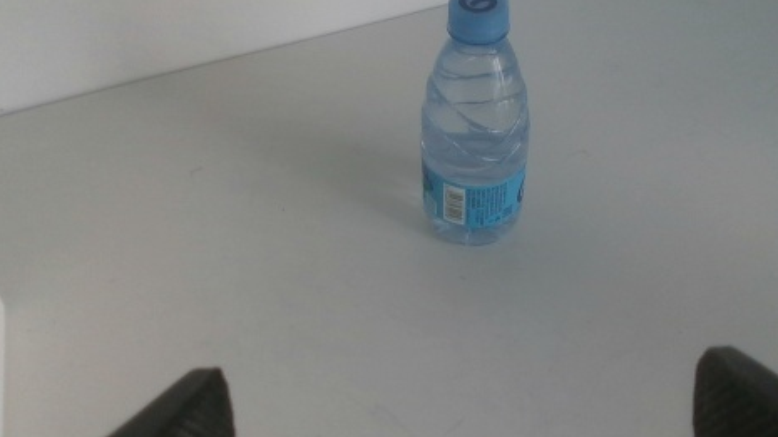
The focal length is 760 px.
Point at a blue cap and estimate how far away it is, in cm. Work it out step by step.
Location: (477, 10)
Edge pixels: (449, 15), (507, 15)
Size in pixels = 507 − 449 = 58 px
Actual size ≈ 3.0 cm
Depth = focal length × actual size ÷ size in pixels = 760 × 3.0 ÷ 58 = 39.3 cm
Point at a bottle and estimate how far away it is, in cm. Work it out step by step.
Location: (474, 114)
Edge pixels: (422, 115), (527, 115)
Size in pixels = 527 − 422 = 105 px
Actual size ≈ 5.9 cm
Depth = focal length × actual size ÷ size in pixels = 760 × 5.9 ÷ 105 = 42.7 cm
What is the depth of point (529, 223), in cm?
49.7
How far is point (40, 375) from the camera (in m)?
0.420
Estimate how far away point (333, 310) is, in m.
0.450
